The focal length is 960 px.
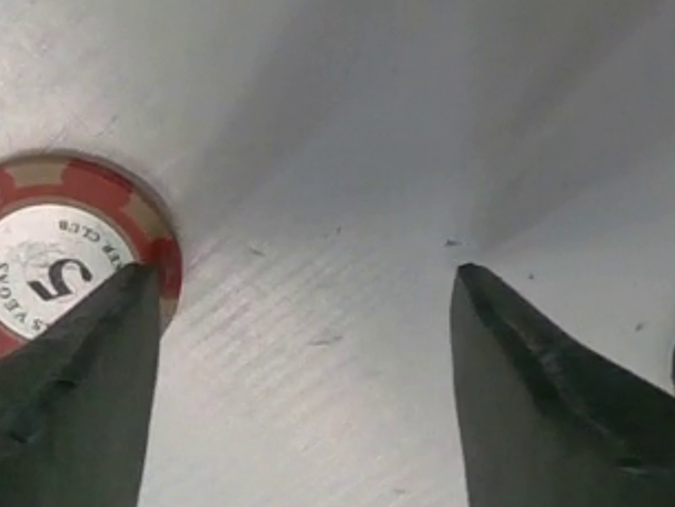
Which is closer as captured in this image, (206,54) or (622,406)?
(622,406)

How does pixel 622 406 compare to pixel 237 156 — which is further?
pixel 237 156

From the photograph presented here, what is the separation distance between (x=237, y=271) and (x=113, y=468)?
5.4 cm

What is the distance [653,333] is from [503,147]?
46 mm

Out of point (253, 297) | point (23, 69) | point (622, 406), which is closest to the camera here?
point (622, 406)

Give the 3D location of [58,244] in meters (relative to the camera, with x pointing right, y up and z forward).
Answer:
(-0.045, 0.002, 0.153)

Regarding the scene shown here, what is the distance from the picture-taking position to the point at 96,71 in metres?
0.14

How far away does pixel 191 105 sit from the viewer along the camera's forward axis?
0.14m

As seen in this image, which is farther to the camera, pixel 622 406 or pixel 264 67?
pixel 264 67

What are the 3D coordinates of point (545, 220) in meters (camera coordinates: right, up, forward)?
(0.034, 0.006, 0.157)

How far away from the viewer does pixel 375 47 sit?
14.2 centimetres

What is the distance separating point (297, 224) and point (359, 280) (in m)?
0.01

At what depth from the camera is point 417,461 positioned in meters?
0.18

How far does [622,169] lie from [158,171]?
0.07 meters

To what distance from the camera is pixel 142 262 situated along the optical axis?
15.1cm

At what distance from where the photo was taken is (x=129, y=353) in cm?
11.9

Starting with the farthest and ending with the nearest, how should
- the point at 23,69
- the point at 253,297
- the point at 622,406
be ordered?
the point at 253,297, the point at 23,69, the point at 622,406

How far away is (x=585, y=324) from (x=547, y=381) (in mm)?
74

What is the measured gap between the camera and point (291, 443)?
0.18 m

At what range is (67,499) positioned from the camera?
3.49 inches

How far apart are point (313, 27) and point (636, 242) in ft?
0.21

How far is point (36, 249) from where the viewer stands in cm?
15.3

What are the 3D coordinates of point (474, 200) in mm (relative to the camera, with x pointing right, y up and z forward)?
(22, 9, 155)
